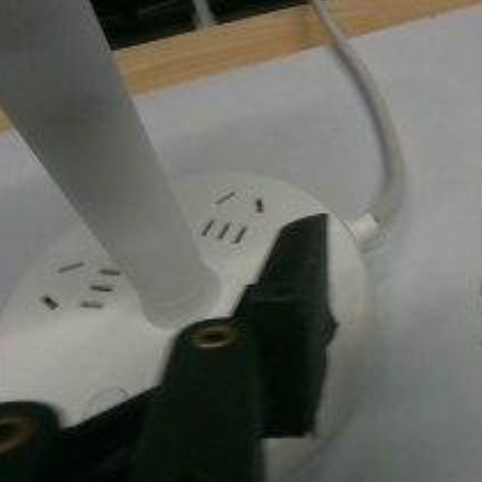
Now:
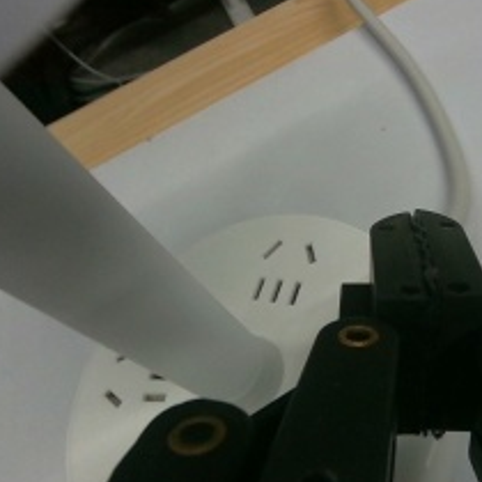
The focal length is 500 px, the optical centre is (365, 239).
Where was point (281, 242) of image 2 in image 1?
[233, 193]
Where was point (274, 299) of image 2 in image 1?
[220, 237]
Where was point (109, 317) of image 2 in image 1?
[93, 179]
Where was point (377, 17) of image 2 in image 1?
[347, 39]
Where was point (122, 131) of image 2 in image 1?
hidden
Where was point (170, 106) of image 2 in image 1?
[137, 82]
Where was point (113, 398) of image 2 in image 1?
[50, 302]
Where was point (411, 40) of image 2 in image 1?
[373, 63]
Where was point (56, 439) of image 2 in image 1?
out of view
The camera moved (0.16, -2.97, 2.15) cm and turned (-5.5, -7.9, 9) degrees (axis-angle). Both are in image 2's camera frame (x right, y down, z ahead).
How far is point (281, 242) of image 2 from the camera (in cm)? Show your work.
Same point in image 1: (233, 193)
Lens distortion: small
With the camera's turn undone = (233, 193) rotated by (5.5, 7.9, -9) degrees = (294, 162)
Disparity in y = 162 - 242 = -80 px
Pixels from centre = 162 - 239 = -77 px
Depth = (focal length * move down - pixels from centre * move ahead) / disparity = (500 * (-2.97) - (-77) * 2.15) / (-80) = (-1485 - (-165.55)) / (-80) = -1319.45 / (-80) = 16.5 cm
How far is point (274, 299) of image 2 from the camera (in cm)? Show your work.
Same point in image 1: (220, 237)
Lens distortion: small
With the camera's turn undone = (220, 237) rotated by (5.5, 7.9, -9) degrees = (289, 207)
Disparity in y = 207 - 299 = -92 px
Pixels from centre = 207 - 239 = -32 px
Depth = (focal length * move down - pixels from centre * move ahead) / disparity = (500 * (-2.97) - (-32) * 2.15) / (-92) = (-1485 - (-68.8)) / (-92) = -1416.2 / (-92) = 15.4 cm
